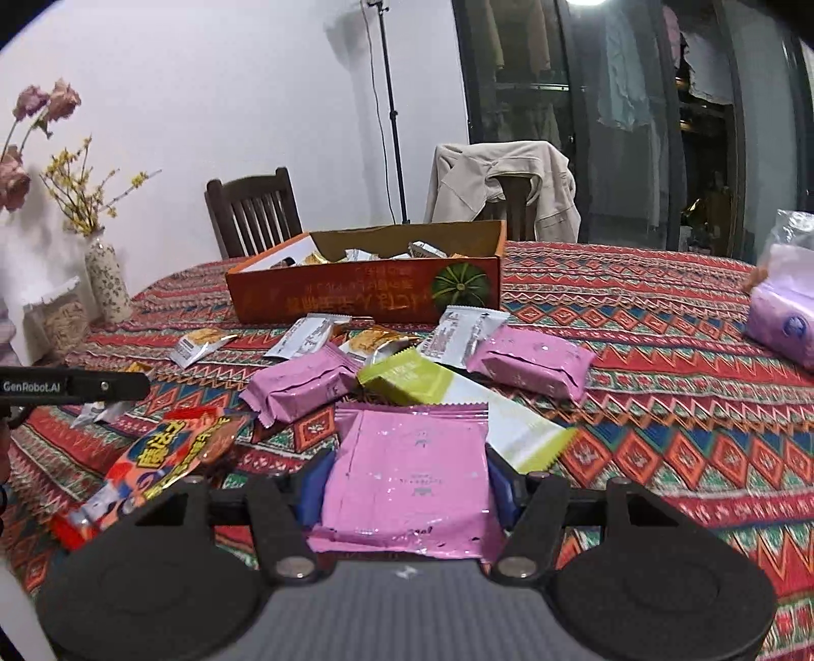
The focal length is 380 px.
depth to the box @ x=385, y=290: 376 mm
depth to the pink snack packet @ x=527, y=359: 265 mm
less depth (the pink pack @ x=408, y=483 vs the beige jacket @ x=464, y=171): the pink pack
